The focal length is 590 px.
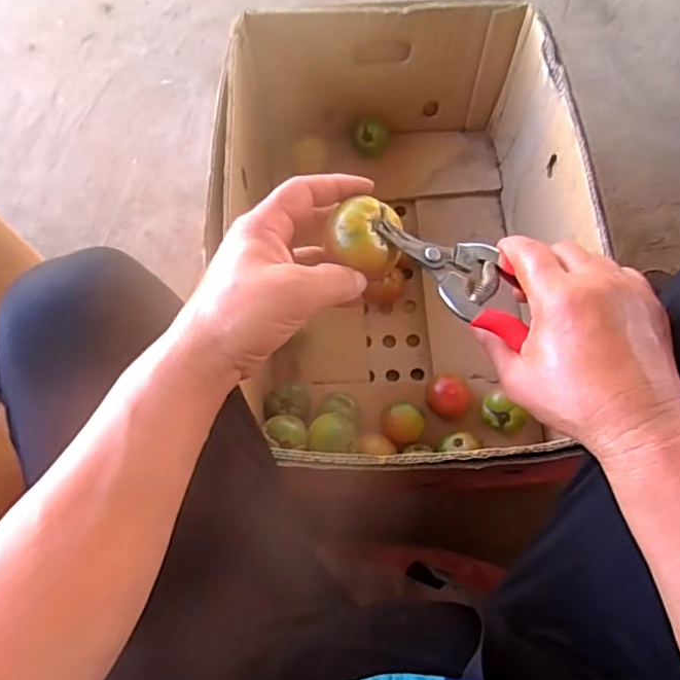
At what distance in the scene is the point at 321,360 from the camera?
2.392 feet

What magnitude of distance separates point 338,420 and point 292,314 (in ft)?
1.09

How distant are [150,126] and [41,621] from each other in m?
0.81

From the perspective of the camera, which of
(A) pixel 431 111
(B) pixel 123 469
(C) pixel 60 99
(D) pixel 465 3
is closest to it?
(B) pixel 123 469

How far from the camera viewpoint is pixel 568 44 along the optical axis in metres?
0.91

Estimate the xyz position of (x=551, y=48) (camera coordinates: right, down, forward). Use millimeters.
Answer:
(227, -312, 628)

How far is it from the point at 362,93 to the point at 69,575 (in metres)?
0.69

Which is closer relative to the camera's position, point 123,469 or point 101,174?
point 123,469

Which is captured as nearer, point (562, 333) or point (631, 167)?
point (562, 333)

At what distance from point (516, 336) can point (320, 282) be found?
0.12 meters

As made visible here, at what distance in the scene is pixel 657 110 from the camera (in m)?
0.87

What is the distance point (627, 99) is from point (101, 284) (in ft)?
2.77

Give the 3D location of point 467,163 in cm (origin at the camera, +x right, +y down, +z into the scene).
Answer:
(17.7, -24.6, 81.5)

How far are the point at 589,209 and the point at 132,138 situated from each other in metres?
0.67

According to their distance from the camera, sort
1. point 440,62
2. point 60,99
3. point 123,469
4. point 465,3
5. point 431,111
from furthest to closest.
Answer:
1. point 60,99
2. point 431,111
3. point 440,62
4. point 465,3
5. point 123,469

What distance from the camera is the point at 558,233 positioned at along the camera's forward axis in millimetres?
634

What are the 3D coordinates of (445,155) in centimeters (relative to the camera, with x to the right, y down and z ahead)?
(15.0, -26.1, 82.9)

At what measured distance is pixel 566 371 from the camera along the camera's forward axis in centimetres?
29.5

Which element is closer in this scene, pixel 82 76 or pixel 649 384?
pixel 649 384

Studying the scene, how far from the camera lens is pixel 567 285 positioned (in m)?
0.30

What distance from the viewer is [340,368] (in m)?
0.73

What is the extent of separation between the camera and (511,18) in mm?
668

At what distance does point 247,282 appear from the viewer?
0.29 meters
